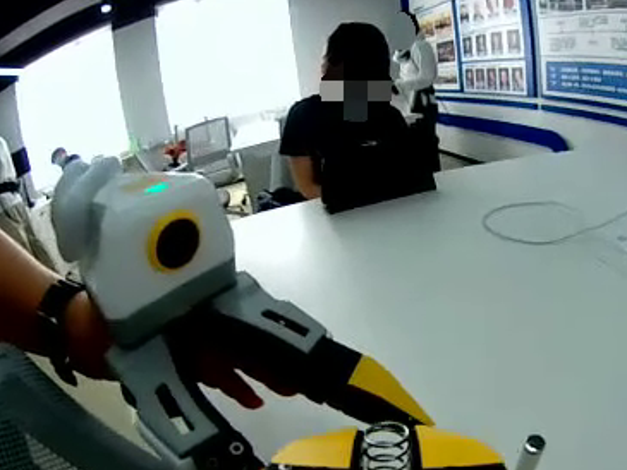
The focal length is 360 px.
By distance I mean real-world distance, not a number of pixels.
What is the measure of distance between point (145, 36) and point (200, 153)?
2082 mm

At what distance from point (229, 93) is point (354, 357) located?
4.512 meters

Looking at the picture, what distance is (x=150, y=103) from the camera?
3.971 m

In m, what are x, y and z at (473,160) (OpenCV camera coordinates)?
(1.743, -0.861, 3.681)

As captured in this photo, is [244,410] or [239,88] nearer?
[244,410]

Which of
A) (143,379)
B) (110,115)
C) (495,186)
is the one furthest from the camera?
(110,115)

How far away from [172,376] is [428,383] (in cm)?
20.5

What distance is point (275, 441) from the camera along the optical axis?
9.54 inches

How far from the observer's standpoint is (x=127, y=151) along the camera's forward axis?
4.075 meters

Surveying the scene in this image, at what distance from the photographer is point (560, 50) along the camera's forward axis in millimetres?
1958

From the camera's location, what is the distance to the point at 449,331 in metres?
0.313

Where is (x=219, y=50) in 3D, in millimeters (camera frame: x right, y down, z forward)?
(-1253, -2244, 3944)

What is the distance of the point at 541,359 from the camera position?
0.809 feet

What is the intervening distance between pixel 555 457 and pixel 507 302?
0.188m

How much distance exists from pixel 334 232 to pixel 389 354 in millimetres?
309

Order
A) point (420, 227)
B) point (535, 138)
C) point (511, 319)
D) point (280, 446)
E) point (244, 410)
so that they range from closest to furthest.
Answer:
point (280, 446) < point (244, 410) < point (511, 319) < point (420, 227) < point (535, 138)

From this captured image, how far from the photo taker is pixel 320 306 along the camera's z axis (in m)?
0.404

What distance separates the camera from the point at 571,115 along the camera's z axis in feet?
6.868

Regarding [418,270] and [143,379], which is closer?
[143,379]

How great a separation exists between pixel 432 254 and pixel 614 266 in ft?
0.806

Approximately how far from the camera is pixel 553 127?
2323 mm

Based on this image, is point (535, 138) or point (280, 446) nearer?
point (280, 446)

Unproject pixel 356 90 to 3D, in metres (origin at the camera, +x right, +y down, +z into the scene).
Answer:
(0.096, -0.370, 0.864)
